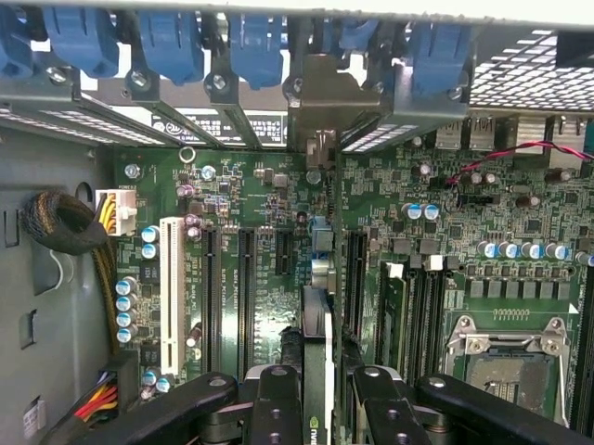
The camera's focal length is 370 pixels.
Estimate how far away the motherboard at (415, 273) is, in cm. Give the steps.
Actual size ≈ 27.3 cm
Endpoints: (119, 243), (584, 290)
Size in pixels = √((584 - 119)² + (290 - 243)²) = 467 px
Distance from the camera = focal length × actual size / size in pixels = 370 × 27.3 / 467 = 21.6 cm
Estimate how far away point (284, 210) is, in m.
0.206
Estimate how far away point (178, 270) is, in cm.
19.8
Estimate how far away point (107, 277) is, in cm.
20.0
